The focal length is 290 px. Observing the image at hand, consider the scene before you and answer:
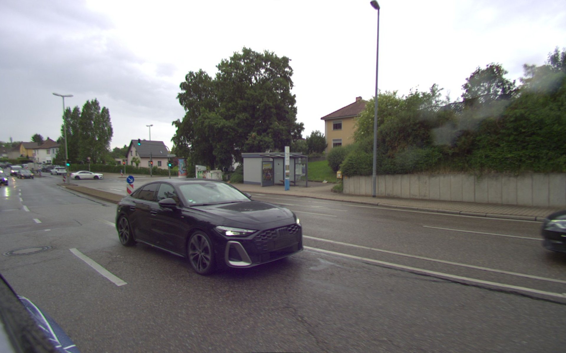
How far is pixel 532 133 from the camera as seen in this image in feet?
36.9

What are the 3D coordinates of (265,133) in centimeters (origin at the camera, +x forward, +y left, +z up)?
(3713, 171, 518)

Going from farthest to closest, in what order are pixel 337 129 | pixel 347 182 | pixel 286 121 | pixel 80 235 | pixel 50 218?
pixel 337 129
pixel 286 121
pixel 347 182
pixel 50 218
pixel 80 235

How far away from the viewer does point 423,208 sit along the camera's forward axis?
13.2m

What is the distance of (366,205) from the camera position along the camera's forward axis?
14.9m

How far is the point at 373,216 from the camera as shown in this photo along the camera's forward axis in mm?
11427

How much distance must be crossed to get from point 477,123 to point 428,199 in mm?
4009

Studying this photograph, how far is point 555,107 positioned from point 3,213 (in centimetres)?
2279

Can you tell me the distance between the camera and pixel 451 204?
44.5 ft

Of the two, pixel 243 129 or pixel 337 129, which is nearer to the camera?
pixel 243 129

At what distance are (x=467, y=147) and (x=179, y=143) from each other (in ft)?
133

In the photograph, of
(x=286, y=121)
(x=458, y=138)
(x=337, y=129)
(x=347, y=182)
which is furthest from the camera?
(x=337, y=129)

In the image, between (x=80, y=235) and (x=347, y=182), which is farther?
(x=347, y=182)

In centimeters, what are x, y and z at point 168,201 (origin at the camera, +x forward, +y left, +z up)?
(730, 274, -62)

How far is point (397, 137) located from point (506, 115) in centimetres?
505

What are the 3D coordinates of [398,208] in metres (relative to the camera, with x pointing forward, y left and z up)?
(13.47, -5.48, -1.49)

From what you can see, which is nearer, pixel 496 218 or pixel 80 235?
pixel 80 235

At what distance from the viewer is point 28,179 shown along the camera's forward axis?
49715mm

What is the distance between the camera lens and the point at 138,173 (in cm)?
7353

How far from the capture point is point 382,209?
45.9 feet

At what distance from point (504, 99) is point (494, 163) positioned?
4.87 meters

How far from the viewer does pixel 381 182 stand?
54.8ft

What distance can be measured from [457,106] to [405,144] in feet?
13.3
